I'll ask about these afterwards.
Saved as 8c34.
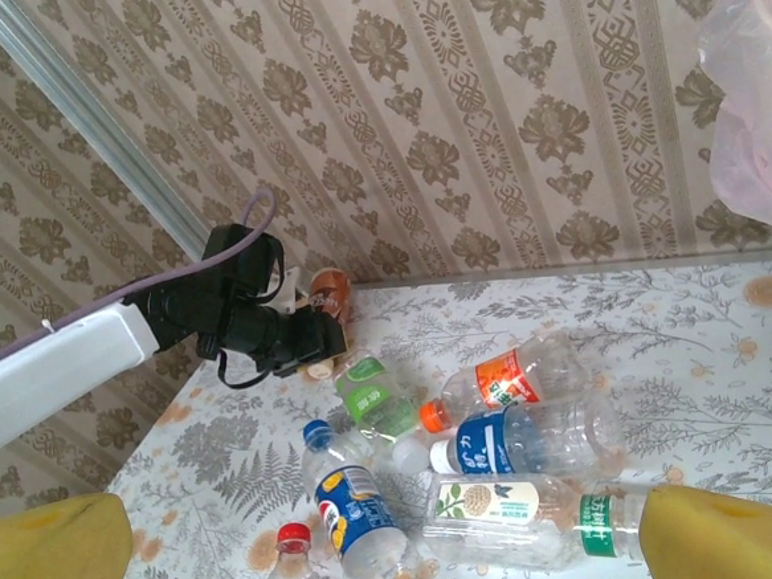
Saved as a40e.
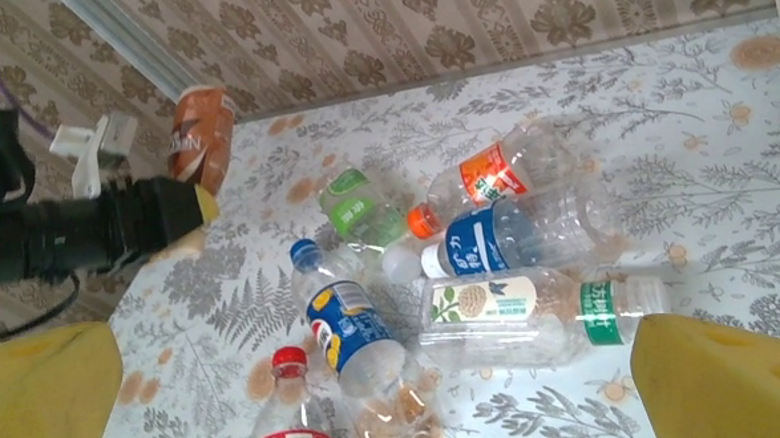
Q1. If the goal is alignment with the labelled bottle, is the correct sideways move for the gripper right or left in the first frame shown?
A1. right

